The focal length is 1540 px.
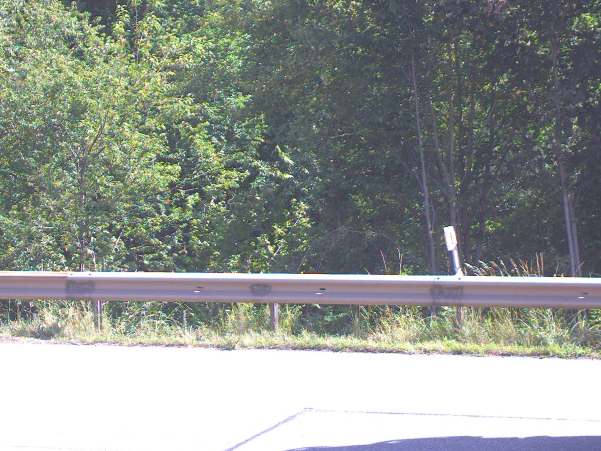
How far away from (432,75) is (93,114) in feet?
20.9

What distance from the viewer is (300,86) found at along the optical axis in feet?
72.7

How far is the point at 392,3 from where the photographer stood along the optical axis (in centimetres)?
1993

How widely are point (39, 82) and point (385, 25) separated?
5.92m

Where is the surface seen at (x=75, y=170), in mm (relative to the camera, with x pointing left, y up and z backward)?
(3908, 954, -26713)

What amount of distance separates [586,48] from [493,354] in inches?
261

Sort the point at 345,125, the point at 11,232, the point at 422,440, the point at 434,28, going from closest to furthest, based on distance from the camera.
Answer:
the point at 422,440, the point at 434,28, the point at 345,125, the point at 11,232

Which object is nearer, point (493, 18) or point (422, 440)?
point (422, 440)

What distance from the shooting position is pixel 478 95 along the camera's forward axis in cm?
2191

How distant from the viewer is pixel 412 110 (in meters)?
20.8

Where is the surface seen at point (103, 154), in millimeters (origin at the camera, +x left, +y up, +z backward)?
(3187, 1132, -24847)

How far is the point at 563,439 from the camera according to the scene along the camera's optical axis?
9.98 meters

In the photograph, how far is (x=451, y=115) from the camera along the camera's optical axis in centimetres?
2135

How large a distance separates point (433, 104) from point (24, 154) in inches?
313

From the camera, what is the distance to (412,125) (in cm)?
2064

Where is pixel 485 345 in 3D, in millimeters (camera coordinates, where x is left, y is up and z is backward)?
(-1861, -1197, -15642)

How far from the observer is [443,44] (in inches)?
802

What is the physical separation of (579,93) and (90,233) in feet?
25.8

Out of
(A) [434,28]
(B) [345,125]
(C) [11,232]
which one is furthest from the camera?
(C) [11,232]

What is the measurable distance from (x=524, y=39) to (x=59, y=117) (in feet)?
26.3

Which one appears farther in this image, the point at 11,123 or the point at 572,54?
the point at 11,123

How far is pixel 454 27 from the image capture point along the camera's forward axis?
19923 millimetres

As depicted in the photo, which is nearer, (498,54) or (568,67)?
(568,67)
